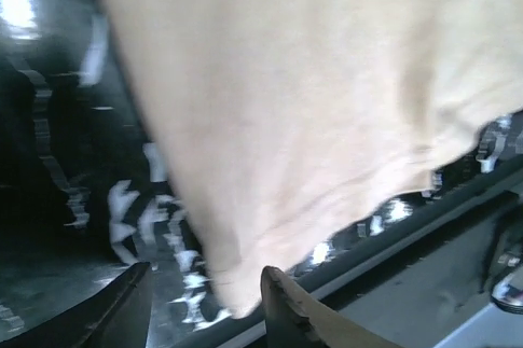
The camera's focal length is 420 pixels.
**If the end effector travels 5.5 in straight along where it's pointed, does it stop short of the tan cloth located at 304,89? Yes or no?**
no

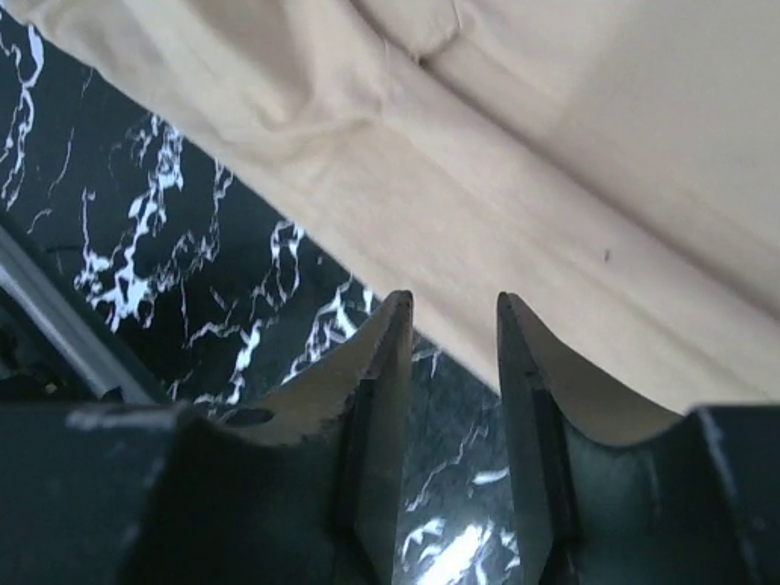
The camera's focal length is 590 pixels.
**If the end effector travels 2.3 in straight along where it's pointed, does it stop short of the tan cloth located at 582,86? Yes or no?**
yes

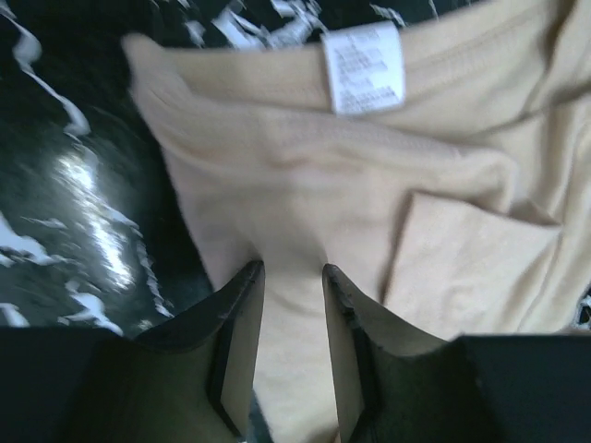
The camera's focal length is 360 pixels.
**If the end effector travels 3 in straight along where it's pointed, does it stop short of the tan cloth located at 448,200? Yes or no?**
no

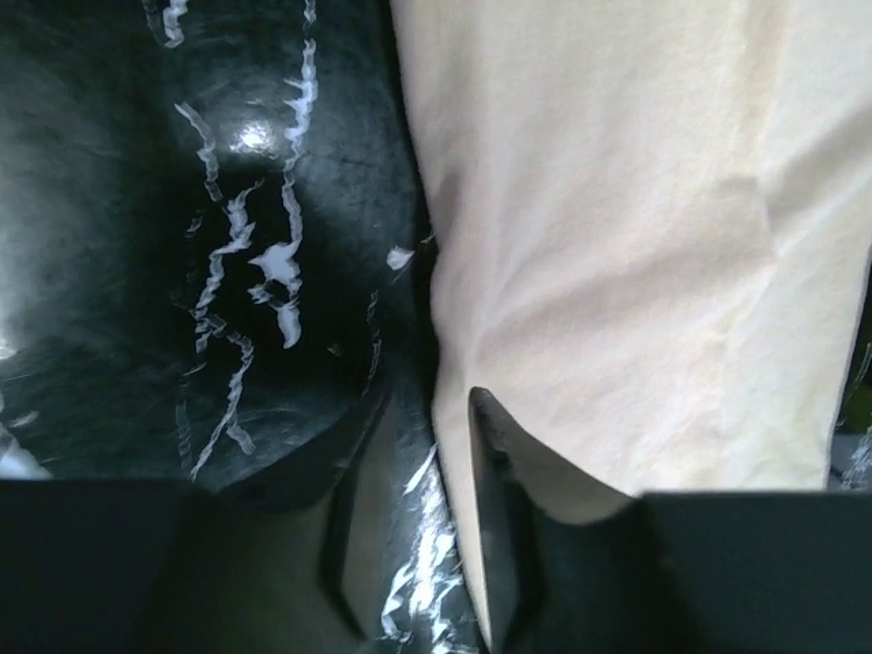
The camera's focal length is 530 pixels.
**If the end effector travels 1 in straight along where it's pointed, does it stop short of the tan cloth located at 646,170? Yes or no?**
yes

